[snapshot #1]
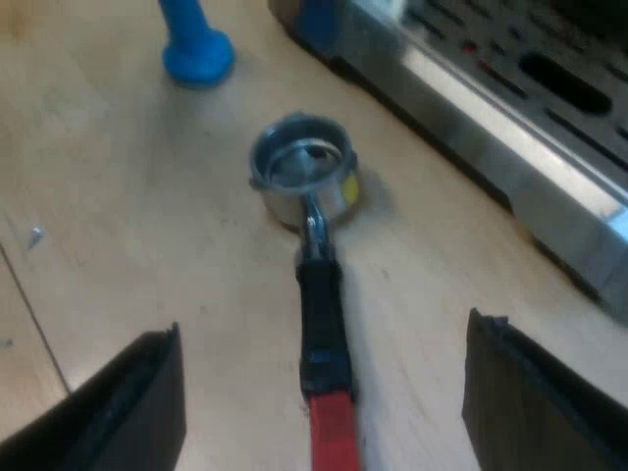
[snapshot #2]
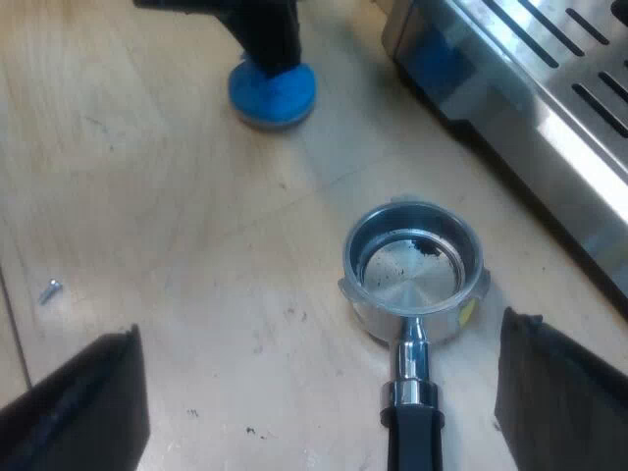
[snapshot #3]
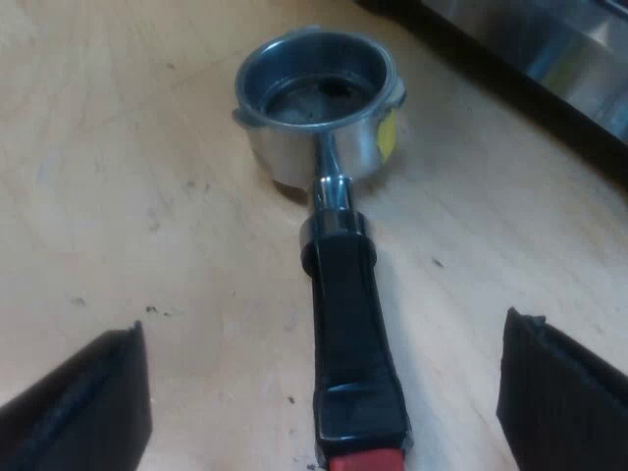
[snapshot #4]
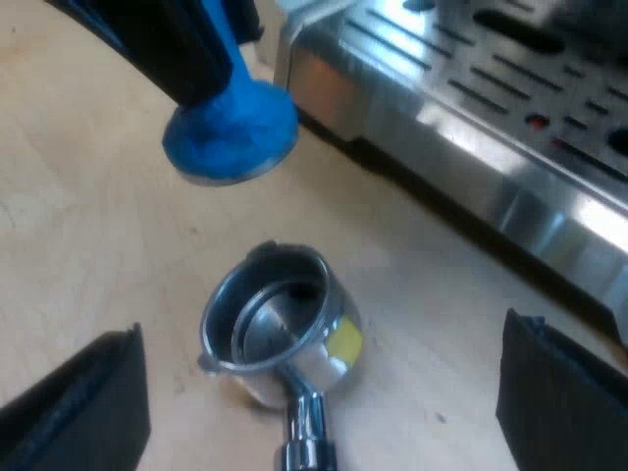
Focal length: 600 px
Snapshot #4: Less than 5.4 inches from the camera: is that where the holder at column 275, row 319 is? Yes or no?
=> No
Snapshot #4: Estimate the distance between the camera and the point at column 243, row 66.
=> Roughly 8 inches from the viewpoint.
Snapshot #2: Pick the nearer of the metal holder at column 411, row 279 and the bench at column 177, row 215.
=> the metal holder
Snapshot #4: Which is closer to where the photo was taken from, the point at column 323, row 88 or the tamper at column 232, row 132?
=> The tamper at column 232, row 132 is nearer.
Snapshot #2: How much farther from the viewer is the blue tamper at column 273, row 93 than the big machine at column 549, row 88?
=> 2 inches farther.
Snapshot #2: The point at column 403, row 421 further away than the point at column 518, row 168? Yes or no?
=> No
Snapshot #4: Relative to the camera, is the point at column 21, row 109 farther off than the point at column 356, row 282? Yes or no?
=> Yes
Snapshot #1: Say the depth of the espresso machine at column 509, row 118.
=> Maybe 12 inches.
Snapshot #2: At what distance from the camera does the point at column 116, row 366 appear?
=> The camera is 4 inches from the point at column 116, row 366.
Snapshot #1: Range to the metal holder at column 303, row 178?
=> The depth is 14 inches.
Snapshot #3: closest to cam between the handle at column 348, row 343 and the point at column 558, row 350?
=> The point at column 558, row 350 sits closer.
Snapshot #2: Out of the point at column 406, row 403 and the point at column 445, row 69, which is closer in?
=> Going with the point at column 406, row 403.
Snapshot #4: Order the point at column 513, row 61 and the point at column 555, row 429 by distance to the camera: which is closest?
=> The closer one is the point at column 555, row 429.
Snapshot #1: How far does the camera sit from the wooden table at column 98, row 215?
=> That's 15 inches.
